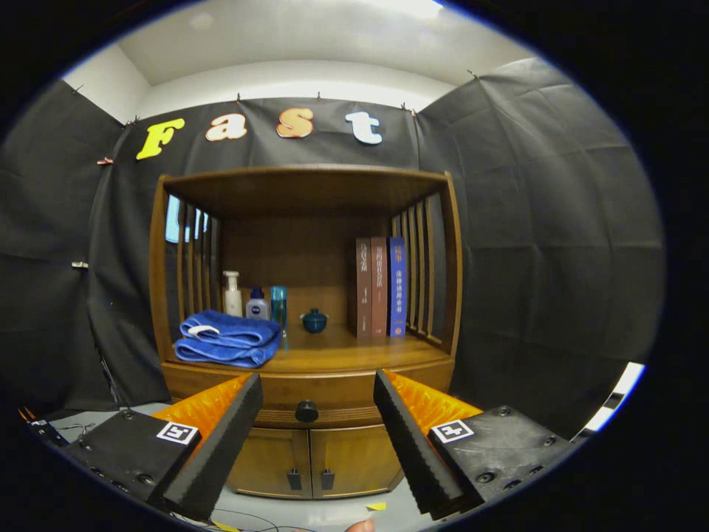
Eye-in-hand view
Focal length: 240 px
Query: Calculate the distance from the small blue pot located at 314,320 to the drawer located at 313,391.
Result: 257 millimetres
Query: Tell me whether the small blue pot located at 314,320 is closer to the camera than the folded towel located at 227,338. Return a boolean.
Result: false
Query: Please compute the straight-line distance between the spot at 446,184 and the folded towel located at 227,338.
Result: 523 millimetres
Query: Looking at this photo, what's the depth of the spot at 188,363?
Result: 311 millimetres
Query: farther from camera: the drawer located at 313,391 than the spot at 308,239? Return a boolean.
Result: false
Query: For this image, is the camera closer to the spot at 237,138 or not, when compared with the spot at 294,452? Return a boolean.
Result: false
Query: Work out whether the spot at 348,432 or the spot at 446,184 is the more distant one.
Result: the spot at 446,184
